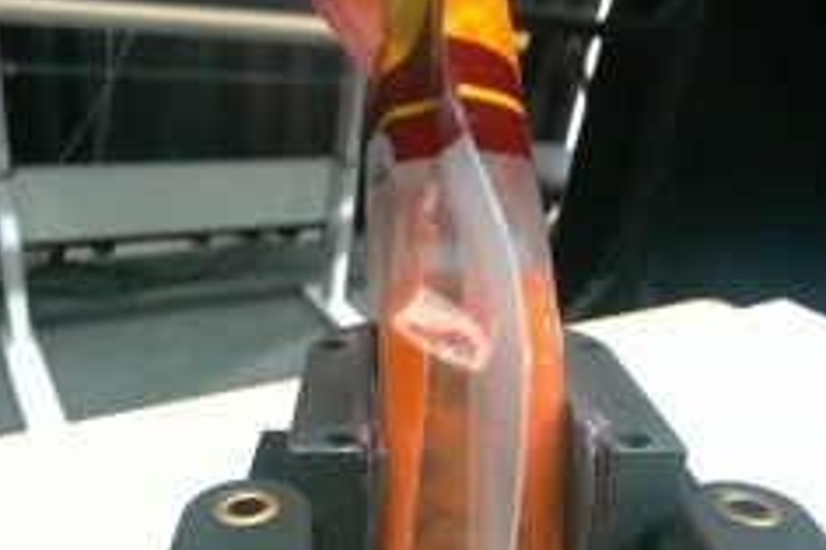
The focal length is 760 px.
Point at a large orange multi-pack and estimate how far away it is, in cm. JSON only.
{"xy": [411, 1], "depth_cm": 8.2}
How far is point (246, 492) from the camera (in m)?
0.075
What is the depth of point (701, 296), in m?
1.458
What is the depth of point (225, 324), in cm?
185.4
